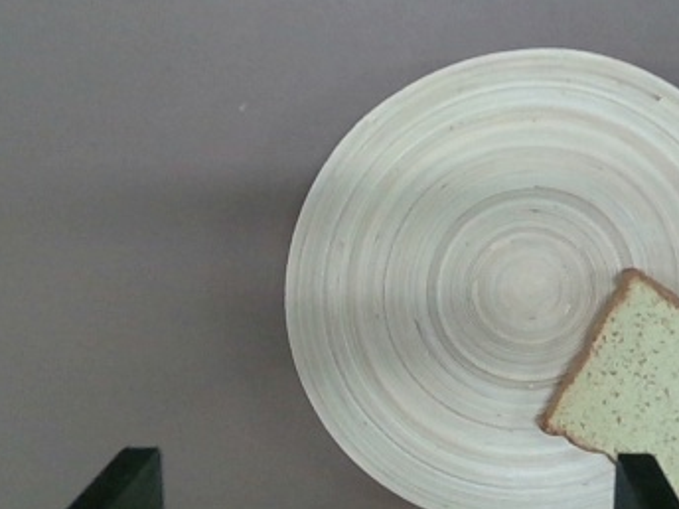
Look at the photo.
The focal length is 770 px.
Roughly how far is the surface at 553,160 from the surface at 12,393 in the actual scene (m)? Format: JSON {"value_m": 0.379}
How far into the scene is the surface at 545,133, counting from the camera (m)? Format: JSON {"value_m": 0.440}
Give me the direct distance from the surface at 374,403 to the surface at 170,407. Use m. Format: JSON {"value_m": 0.137}
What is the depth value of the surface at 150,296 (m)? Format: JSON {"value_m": 0.511}
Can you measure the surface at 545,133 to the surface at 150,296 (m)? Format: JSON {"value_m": 0.269}
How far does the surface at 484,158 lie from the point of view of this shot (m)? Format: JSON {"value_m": 0.451}
